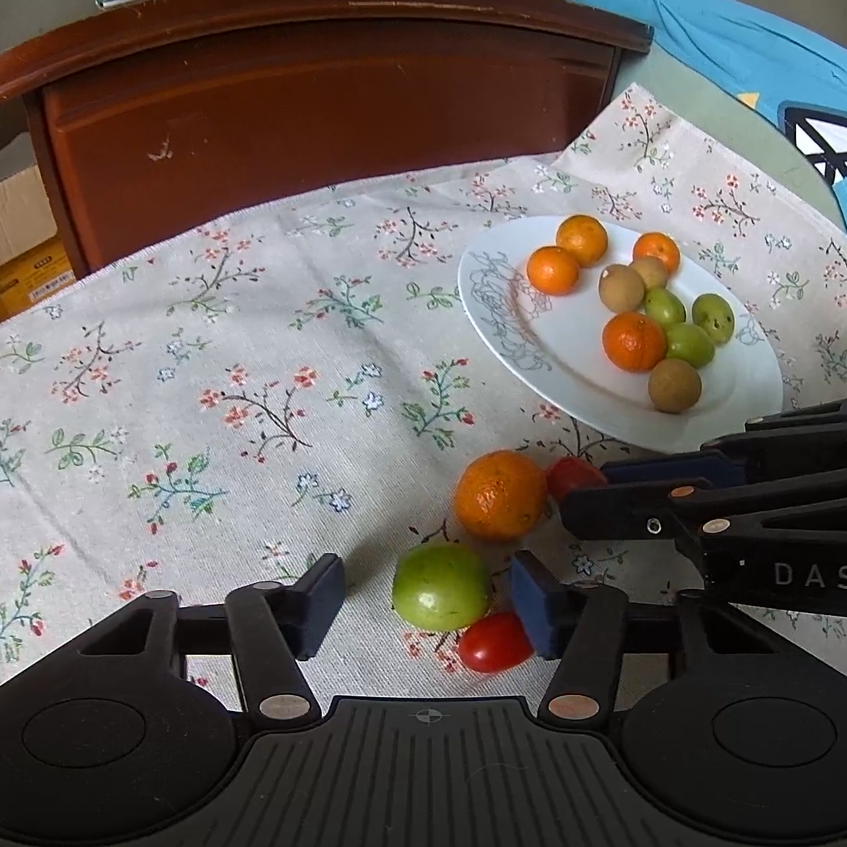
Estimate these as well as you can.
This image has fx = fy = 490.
Q1. Does the green fruit at pixel (442, 586) stretch wider than 7 cm? Yes or no?
A1. no

Q2. How much distance separates the camera from the white plate at pixel (548, 338)? Round it.
A2. 25 cm

Q3. please estimate depth for the flowered cloth at pixel (273, 389)
Round it.
A3. 21 cm

